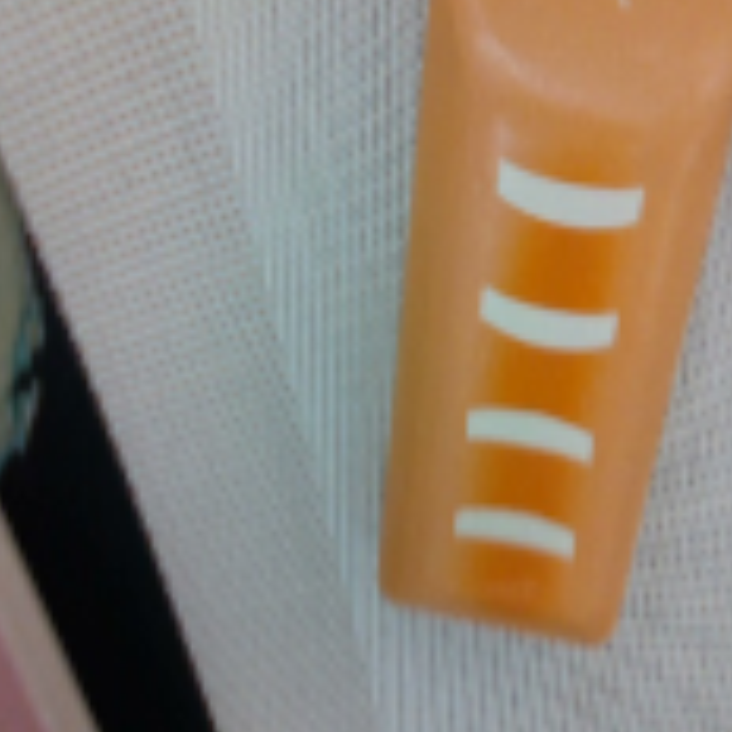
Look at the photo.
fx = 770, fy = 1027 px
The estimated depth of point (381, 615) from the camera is 168 millimetres.
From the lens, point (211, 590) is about 164 millimetres away.
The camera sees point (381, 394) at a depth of 154 millimetres.
